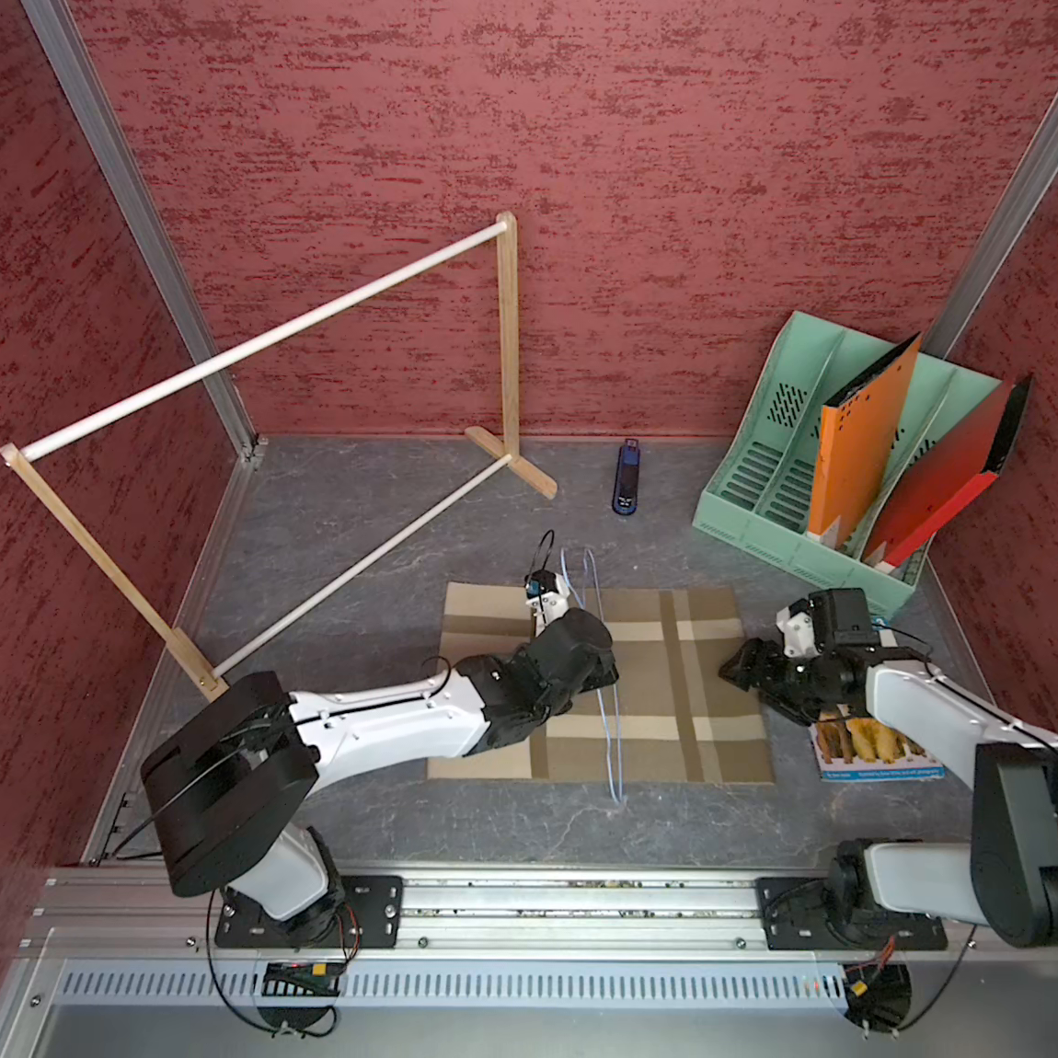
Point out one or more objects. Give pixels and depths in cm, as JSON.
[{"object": "dark blue small bottle", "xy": [628, 475], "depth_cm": 117.2}, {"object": "orange folder", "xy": [856, 433], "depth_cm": 86.2}, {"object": "red folder", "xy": [971, 458], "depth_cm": 78.9}, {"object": "aluminium base rail", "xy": [711, 917], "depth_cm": 76.7}, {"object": "green file organizer tray", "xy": [760, 482], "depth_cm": 116.6}, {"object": "wooden clothes rack", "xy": [510, 345], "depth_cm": 99.2}]
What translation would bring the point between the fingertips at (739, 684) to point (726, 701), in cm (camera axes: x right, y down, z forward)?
-2.4, 1.6, -2.2
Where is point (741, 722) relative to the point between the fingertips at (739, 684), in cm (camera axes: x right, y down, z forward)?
-0.4, 4.3, -2.6
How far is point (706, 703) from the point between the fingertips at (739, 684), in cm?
5.3
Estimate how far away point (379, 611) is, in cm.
100.8
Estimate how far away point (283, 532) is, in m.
1.097
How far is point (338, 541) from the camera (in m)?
1.089
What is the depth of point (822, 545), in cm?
99.0
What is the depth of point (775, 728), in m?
0.897
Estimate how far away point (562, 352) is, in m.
1.119
